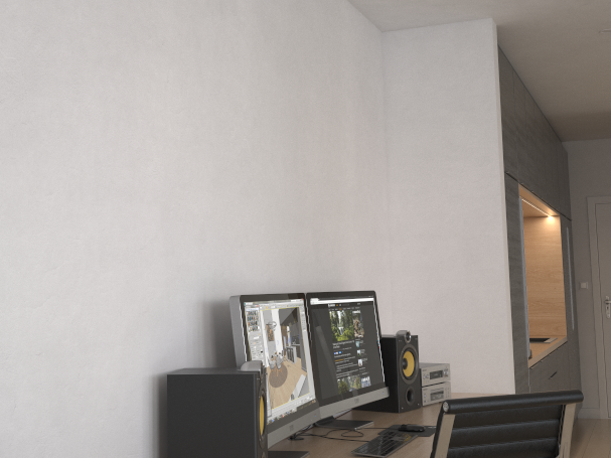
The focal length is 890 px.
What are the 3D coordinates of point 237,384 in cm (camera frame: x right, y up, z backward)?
(-18, -41, -240)

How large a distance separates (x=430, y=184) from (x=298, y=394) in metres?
2.00

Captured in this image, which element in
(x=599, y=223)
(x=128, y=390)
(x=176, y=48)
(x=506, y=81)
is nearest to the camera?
(x=128, y=390)

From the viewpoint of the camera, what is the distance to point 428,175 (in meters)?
4.79

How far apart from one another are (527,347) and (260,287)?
259 centimetres

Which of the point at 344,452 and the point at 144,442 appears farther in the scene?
the point at 344,452

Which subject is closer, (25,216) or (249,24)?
(25,216)

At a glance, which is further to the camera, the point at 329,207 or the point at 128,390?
the point at 329,207

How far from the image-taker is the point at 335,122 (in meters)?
4.08

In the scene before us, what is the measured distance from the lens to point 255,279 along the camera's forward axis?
3158mm

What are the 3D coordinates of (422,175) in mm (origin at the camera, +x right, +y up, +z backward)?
(625, 287, -4799)

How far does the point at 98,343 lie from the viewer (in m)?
2.24

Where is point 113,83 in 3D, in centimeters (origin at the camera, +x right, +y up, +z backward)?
(-51, 39, -235)

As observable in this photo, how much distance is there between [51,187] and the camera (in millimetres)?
2084

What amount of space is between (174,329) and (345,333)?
1164 mm

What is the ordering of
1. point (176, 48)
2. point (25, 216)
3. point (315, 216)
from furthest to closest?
point (315, 216)
point (176, 48)
point (25, 216)

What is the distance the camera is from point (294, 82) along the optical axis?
11.8 feet

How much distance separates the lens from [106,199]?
2.30m

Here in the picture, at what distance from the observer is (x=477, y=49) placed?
4726 millimetres

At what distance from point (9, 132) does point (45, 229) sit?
0.80ft

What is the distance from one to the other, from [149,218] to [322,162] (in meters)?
1.50

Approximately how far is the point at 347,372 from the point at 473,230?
1.43 metres

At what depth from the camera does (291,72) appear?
3585 mm
